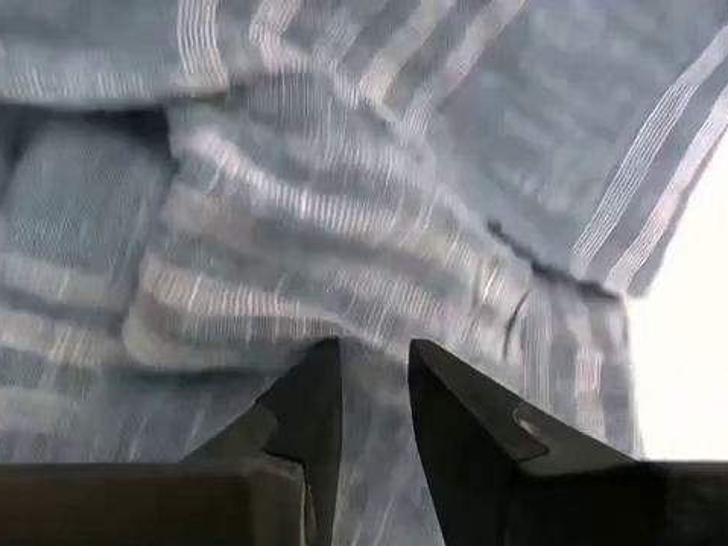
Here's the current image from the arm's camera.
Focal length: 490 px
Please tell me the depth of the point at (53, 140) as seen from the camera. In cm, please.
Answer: about 10.3 cm
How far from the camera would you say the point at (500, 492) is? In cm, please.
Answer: about 6.1 cm
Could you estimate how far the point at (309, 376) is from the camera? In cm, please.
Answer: about 8.4 cm
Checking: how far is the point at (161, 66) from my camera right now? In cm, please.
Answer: about 10.0 cm
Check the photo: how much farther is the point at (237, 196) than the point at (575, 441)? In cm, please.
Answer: about 3.8 cm
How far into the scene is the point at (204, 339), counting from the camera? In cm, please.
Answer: about 10.4 cm
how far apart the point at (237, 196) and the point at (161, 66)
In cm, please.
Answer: about 3.2 cm
